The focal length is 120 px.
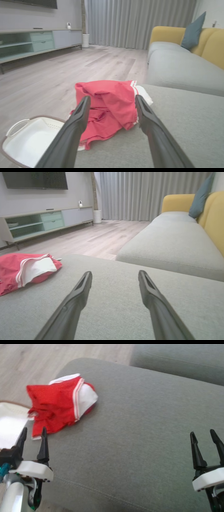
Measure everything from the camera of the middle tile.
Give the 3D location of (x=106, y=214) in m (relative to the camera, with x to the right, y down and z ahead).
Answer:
(-0.188, -1.458, 4.214)

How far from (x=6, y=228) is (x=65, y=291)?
192.1 cm

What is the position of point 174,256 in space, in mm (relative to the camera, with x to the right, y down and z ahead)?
(307, 2, 561)

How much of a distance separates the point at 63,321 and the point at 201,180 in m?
3.885

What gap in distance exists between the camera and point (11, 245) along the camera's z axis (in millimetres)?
1981

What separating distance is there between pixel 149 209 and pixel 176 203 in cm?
118.3

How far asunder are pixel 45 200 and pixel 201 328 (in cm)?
297.3

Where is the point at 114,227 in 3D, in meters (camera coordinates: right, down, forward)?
(0.073, -0.734, 3.014)

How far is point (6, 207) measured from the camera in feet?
6.114

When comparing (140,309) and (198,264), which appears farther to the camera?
(198,264)

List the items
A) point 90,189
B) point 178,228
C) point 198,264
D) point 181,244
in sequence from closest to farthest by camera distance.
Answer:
point 198,264 < point 181,244 < point 178,228 < point 90,189

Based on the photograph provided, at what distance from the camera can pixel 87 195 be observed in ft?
11.068

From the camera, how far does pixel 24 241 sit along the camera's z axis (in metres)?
2.216

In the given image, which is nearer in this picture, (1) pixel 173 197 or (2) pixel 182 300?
(2) pixel 182 300

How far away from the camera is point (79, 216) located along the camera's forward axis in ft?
9.193

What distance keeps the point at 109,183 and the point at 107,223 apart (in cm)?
131.2

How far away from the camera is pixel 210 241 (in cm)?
73.8

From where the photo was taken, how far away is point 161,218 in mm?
1580

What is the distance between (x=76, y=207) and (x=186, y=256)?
2.644 metres

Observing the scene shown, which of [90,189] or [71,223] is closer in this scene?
[71,223]

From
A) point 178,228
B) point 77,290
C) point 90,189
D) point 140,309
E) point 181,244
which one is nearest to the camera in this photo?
point 77,290

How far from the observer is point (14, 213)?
77.84 inches

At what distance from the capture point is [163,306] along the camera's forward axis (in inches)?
2.70
